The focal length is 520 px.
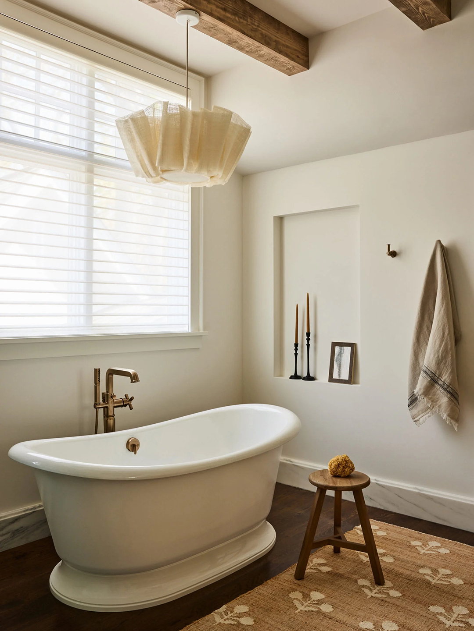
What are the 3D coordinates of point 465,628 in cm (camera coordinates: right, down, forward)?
(85, 117, 193)

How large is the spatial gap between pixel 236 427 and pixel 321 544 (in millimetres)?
976

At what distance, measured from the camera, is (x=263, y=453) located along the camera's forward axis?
2.47 m

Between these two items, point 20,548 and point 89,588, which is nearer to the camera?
point 89,588

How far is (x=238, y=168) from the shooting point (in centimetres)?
387

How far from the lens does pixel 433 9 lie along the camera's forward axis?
2.23m

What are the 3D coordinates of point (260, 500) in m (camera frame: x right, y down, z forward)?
(0.12, 0.91, 2.52)

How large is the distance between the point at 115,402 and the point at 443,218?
6.99ft

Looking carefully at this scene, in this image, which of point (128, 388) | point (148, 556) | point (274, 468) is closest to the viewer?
point (148, 556)

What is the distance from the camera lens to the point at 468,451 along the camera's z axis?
9.50ft

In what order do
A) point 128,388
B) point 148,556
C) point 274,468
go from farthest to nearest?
point 128,388, point 274,468, point 148,556

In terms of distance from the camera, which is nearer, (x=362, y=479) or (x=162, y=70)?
(x=362, y=479)

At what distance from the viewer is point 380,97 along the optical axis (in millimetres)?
2861

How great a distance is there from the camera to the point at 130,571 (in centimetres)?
209

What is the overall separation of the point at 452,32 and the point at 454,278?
126 centimetres

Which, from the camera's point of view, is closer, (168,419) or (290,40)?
(290,40)

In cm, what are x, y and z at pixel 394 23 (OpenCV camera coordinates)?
(77, -143, 252)

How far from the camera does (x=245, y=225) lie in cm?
397

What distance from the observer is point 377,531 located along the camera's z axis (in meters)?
2.84

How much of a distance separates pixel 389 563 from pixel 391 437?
0.89 meters

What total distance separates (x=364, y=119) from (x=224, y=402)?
2128 millimetres

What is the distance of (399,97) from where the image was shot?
2.82 meters

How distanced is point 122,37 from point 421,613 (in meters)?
3.28
